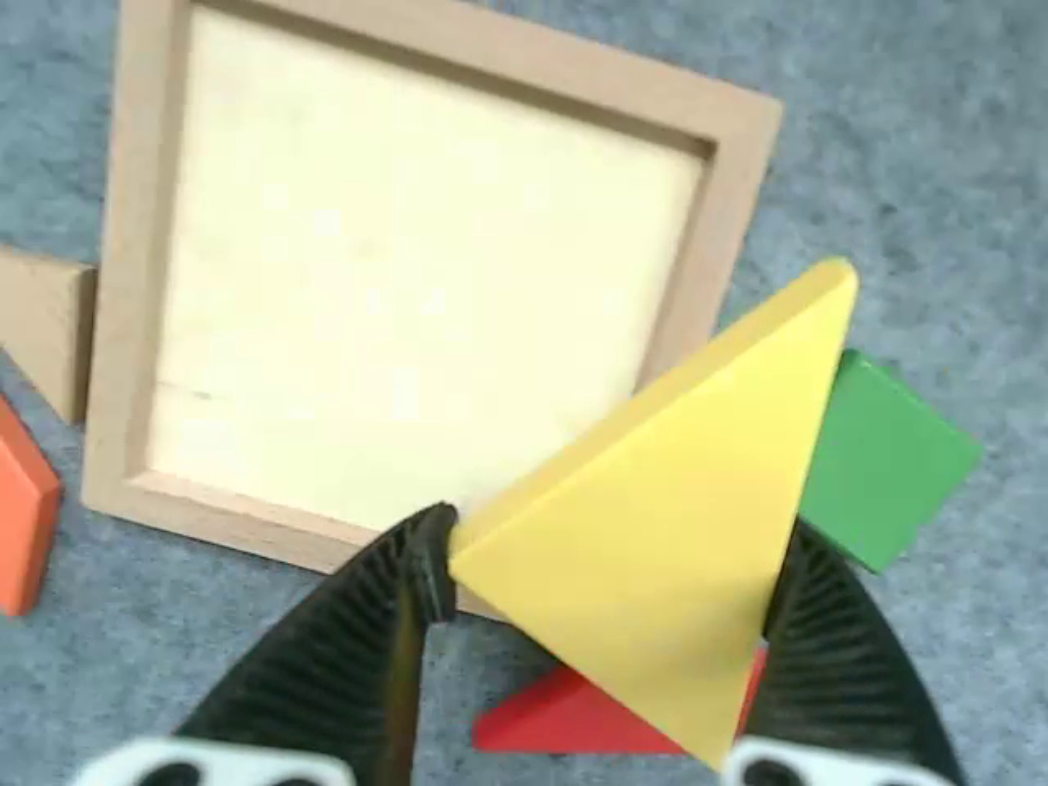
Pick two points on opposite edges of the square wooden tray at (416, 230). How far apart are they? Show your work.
Real span ≈ 12.2 cm
Edges: (104, 262), (716, 312)
Apparent span = √((716 - 104)² + (312 - 262)²) = 614 px
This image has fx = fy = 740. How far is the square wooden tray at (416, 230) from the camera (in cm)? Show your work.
Depth = focal length × real span / apparent span = 740 × 12.2 / 614 = 14.7 cm
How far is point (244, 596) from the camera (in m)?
0.179
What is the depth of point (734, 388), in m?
0.095
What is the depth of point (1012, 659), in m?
0.177
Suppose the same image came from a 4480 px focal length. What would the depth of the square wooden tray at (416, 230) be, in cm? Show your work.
Depth = focal length × real span / apparent span = 4480 × 12.2 / 614 = 89.0 cm
